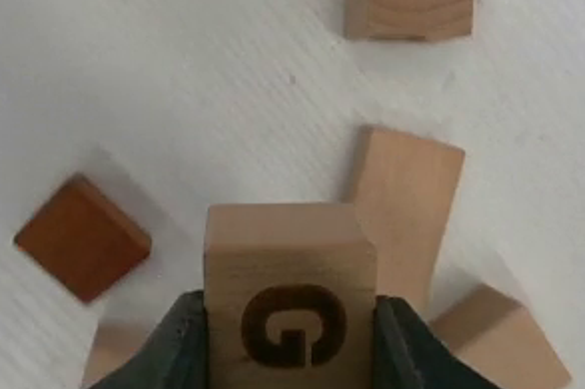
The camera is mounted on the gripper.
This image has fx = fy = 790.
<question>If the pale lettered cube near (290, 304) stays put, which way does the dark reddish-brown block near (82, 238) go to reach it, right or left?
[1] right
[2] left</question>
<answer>1</answer>
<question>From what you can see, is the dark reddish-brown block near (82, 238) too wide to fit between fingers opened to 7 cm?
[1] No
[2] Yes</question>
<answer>1</answer>
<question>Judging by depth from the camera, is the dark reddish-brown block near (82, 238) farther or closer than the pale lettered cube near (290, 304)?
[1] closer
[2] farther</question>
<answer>2</answer>
